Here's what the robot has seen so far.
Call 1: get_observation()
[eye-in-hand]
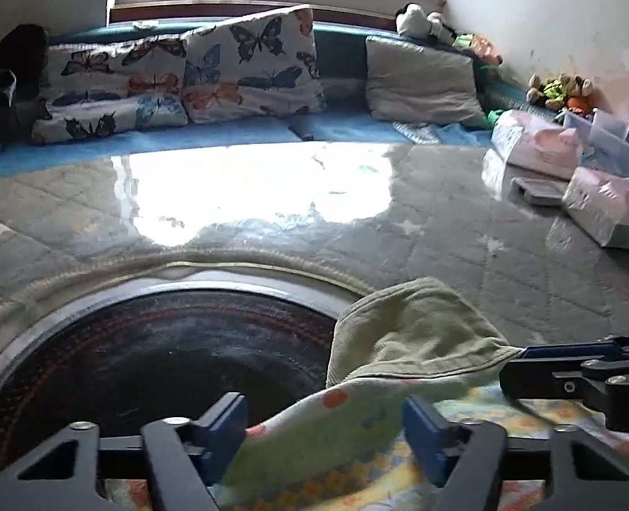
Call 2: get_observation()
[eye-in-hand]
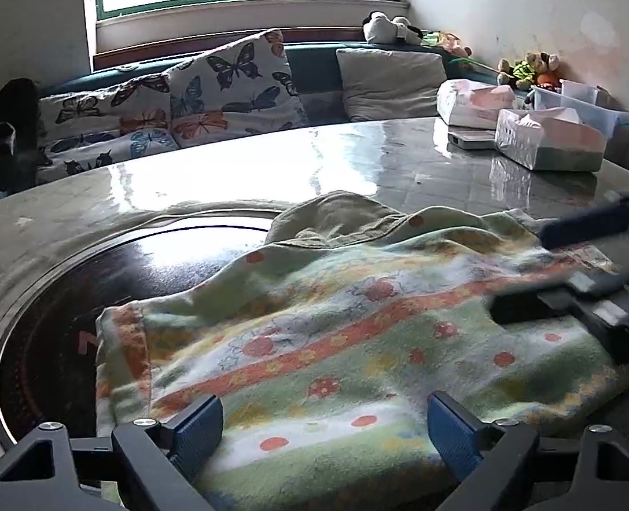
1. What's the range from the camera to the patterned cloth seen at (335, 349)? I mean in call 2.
Approx. 188 millimetres
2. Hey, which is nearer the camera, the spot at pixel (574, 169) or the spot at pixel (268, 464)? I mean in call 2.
The spot at pixel (268, 464)
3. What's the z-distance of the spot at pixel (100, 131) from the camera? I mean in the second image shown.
Approx. 1561 millimetres
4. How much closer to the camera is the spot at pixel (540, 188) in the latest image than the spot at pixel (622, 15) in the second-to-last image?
968 millimetres
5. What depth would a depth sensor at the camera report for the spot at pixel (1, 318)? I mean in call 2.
Approx. 236 millimetres
